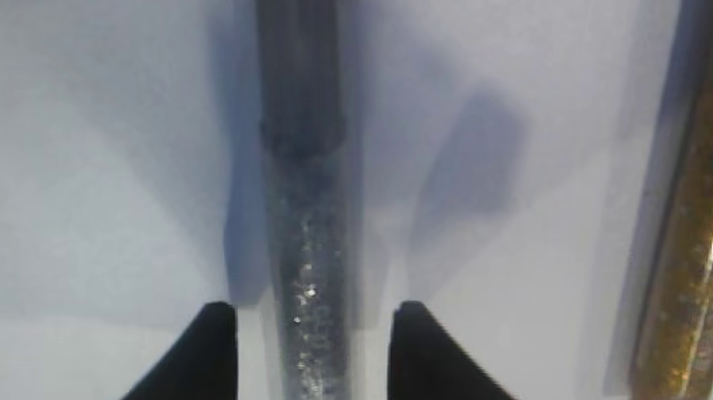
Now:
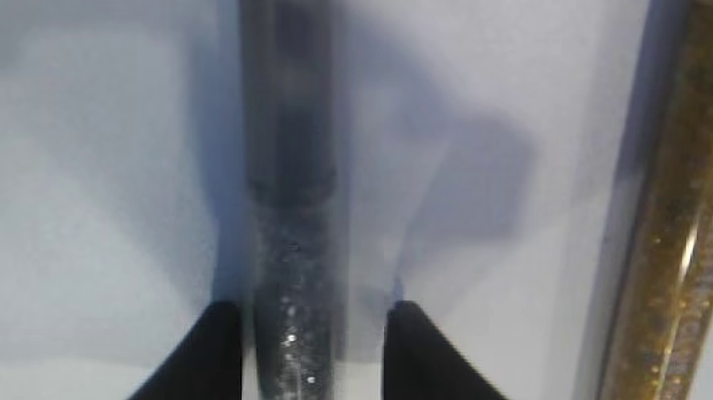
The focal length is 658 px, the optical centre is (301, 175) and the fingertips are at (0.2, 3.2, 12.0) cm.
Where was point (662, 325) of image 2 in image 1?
[701, 274]
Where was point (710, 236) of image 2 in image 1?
out of view
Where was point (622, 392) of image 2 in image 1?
[660, 343]
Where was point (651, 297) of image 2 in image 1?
[691, 246]
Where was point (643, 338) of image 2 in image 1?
[682, 288]
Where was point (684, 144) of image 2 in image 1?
out of view
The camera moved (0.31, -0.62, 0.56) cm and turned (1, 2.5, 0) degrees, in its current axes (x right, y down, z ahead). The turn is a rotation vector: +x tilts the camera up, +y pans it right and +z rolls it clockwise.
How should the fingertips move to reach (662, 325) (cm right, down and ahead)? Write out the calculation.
In image 1: (701, 274)
Lens distortion: small
Without the rotation = (701, 274) rotated by (-1, -2.5, 0) degrees = (664, 283)
Disparity in y = 283 - 325 = -42 px
Pixels from centre = 283 - 175 = 108 px
Depth = (focal length * move down - pixels from centre * move ahead) / disparity = (658 * (-0.62) - 108 * 0.56) / (-42) = (-407.96 - 60.48) / (-42) = -468.44 / (-42) = 11.2 cm
Right of the camera = (x - centre x) * depth / focal length = (662 - 301) * 11.2 / 658 = 6.1 cm
Down from the camera = (y - centre y) * depth / focal length = (325 - 175) * 11.2 / 658 = 2.6 cm
Offset = (right, down, depth) - fingertips = (6.1, 2.6, 11.2) - (0.2, 3.2, 12.0) = (5.9, -0.6, -0.8) cm
Between the fingers? no
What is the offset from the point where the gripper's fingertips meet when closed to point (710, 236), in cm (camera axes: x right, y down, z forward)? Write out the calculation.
In image 1: out of view, so can't triangulate
Depth ≈ 10.6 cm
Right of the camera = (x - centre x) * depth / focal length = (710 - 301) * 10.6 / 658 = 6.6 cm
Down from the camera = (y - centre y) * depth / focal length = (236 - 175) * 10.6 / 658 = 1.0 cm
Offset = (right, down, depth) - fingertips = (6.6, 1.0, 10.6) - (0.2, 3.2, 12.0) = (6.4, -2.2, -1.4) cm
Between the fingers? no
